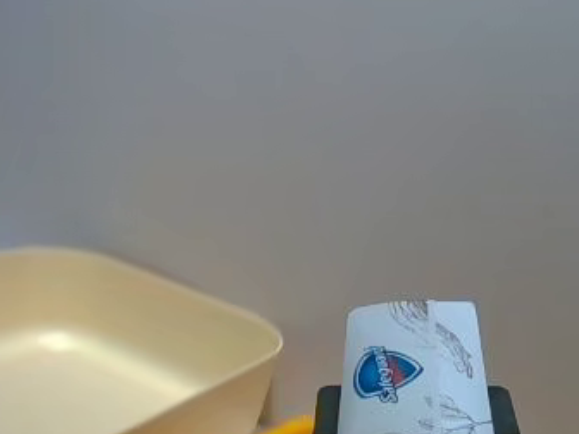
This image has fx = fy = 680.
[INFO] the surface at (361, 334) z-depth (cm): 16.2
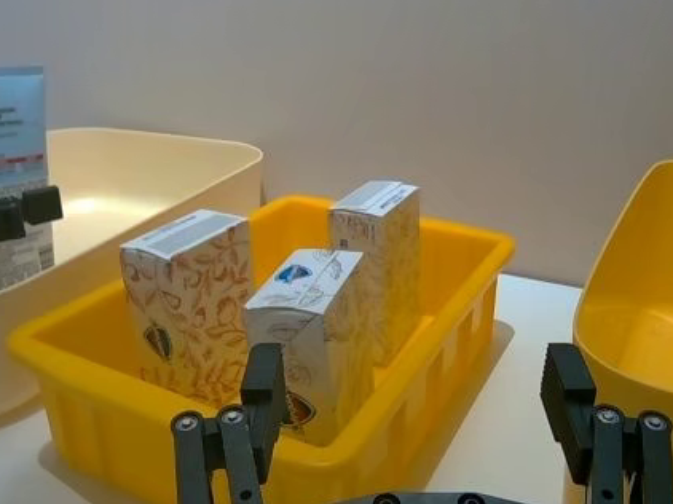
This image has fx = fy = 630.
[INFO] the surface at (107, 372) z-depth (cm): 27.0
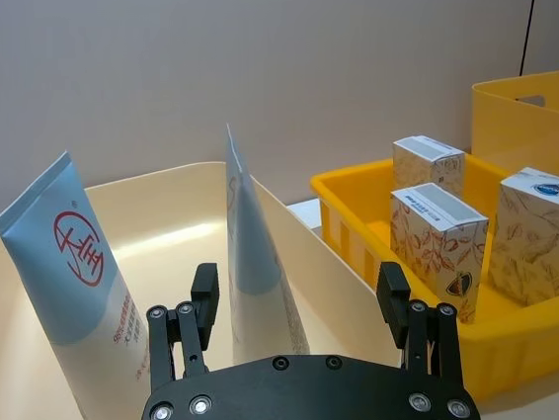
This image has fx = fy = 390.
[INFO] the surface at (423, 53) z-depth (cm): 48.7
